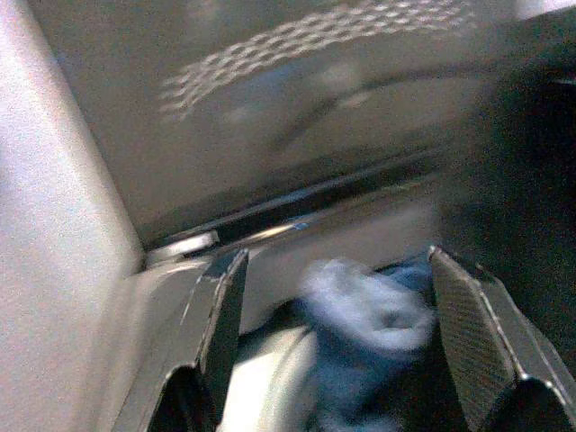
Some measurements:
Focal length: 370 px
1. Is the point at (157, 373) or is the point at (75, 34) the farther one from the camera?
The point at (75, 34) is further.
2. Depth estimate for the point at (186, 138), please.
13.6 inches.
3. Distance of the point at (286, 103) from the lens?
14.1 inches or so.
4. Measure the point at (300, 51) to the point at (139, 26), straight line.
roughly 5.6 inches
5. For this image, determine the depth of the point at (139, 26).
12.2 inches from the camera.
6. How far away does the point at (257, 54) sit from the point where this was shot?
Somewhere near 13.3 inches.
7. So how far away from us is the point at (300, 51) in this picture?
The depth is 13.6 inches.
